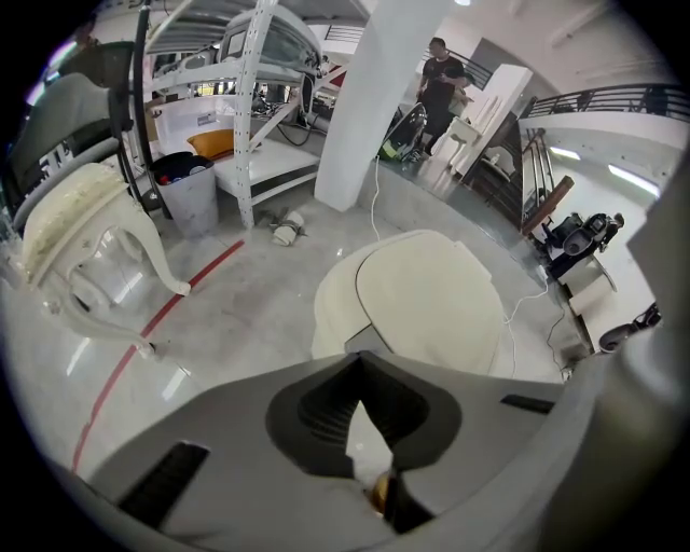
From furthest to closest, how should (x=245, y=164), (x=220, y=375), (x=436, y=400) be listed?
(x=245, y=164) > (x=220, y=375) > (x=436, y=400)

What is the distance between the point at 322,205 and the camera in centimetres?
84.0

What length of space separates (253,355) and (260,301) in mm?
161

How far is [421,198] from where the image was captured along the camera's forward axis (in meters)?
0.782

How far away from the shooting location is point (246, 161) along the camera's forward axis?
392mm

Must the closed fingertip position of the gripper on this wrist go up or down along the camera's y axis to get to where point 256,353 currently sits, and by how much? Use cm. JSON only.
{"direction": "down", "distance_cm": 16.6}

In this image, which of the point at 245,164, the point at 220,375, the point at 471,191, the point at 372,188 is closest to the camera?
the point at 220,375

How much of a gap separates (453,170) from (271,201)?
2496 mm

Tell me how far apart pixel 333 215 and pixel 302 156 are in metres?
0.382

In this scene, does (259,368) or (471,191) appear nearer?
(259,368)

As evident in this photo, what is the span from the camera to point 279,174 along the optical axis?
2.000ft

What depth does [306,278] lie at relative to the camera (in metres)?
0.559

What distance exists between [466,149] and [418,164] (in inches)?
52.62

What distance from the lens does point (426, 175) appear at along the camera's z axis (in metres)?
1.012

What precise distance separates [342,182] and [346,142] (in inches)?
7.60

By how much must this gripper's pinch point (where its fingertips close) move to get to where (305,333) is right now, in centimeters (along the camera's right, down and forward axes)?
(-15.2, 13.0, 34.4)

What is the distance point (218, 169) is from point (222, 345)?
64.2 centimetres

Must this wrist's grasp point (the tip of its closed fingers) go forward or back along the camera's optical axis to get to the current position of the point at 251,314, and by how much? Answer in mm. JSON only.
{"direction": "forward", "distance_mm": 315}

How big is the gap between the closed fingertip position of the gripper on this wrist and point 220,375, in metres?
0.454

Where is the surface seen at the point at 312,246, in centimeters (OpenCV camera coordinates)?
(-17.3, -10.6, 65.1)

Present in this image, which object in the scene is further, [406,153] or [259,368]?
[406,153]

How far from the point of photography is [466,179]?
1.817 metres

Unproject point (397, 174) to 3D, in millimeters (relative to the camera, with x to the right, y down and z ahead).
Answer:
(220, -505, 751)

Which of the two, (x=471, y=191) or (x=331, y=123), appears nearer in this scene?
(x=331, y=123)

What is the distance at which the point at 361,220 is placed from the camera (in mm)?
868

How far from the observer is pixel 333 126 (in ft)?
1.863

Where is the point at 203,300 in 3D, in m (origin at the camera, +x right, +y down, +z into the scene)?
(-0.460, 0.086, 0.386)
